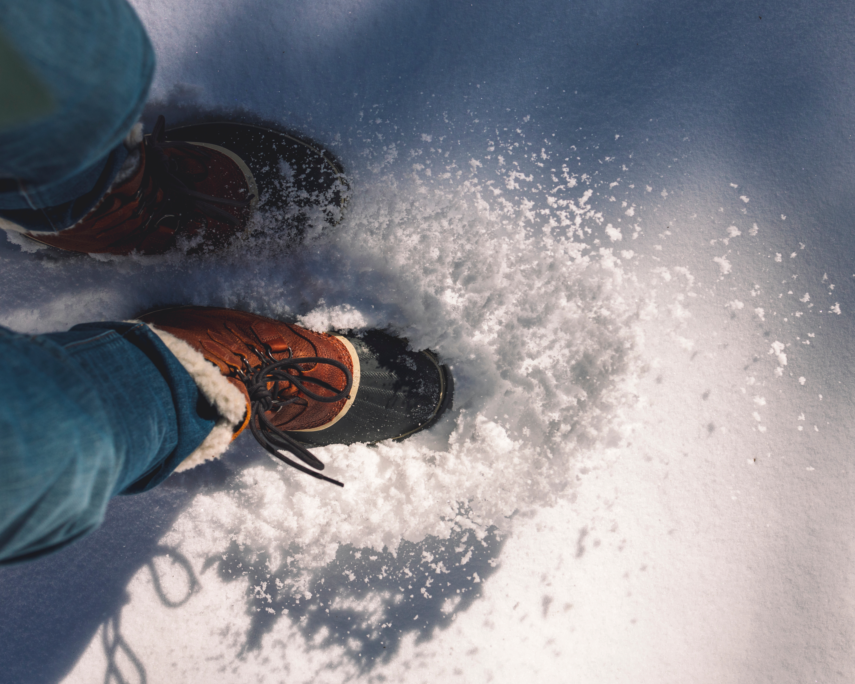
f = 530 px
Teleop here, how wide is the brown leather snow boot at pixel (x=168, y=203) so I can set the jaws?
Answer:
about 11.2 cm
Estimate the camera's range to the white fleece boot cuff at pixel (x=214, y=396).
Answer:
about 37.7 cm
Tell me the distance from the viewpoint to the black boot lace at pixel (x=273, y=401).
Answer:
about 46.2 cm
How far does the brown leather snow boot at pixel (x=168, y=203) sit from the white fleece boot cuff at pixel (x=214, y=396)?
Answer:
about 21.4 cm
